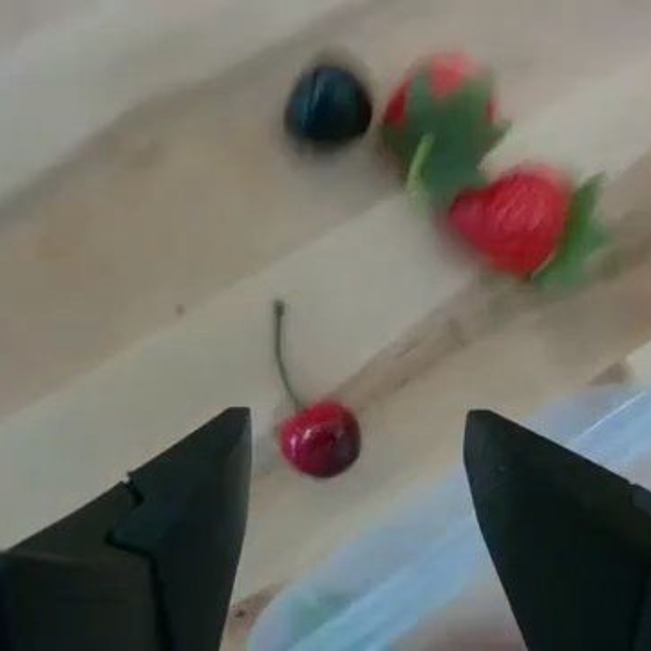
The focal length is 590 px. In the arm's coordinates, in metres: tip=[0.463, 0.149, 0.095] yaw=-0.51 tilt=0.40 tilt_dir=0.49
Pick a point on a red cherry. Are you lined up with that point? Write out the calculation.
Red cherry: pixel (320, 436)
Spot straight below the gripper: (277, 385)
Offset right in the picture ≈ 0.011 m
Offset up in the picture ≈ -0.016 m
Picture right, in the arm's axes = (cos(yaw), sin(yaw)) = (cos(-0.51), sin(-0.51)) = (0.873, -0.488)
Picture up, in the arm's axes = (-sin(yaw), cos(yaw)) = (0.488, 0.873)
Move = offset right · picture right + offset up · picture up = 0.011 · (0.873, -0.488) + (-0.016) · (0.488, 0.873) = (0.002, -0.019) m
New position = tip + move = (0.463, 0.149) + (0.002, -0.019) = (0.465, 0.130) m
Distance to move = √(0.002² + (-0.019)²) = 0.019 m
Lined up (within 0.02 m)? 0.019 < 0.02, so yes
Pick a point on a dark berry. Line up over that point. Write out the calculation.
Dark berry: pixel (326, 105)
Spot straight below the gripper: (277, 385)
Offset right in the picture ≈ 0.010 m
Offset up in the picture ≈ 0.085 m
Picture right, in the arm's axes = (cos(yaw), sin(yaw)) = (cos(-0.51), sin(-0.51)) = (0.873, -0.488)
Picture up, in the arm's axes = (-sin(yaw), cos(yaw)) = (0.488, 0.873)
Move = offset right · picture right + offset up · picture up = 0.010 · (0.873, -0.488) + 0.085 · (0.488, 0.873) = (0.050, 0.069) m
New position = tip + move = (0.463, 0.149) + (0.050, 0.069) = (0.513, 0.218) m
Distance to move = √(0.050² + 0.069²) = 0.085 m
Lined up before moving (within 0.02 m)? 0.085 ≥ 0.02, so no
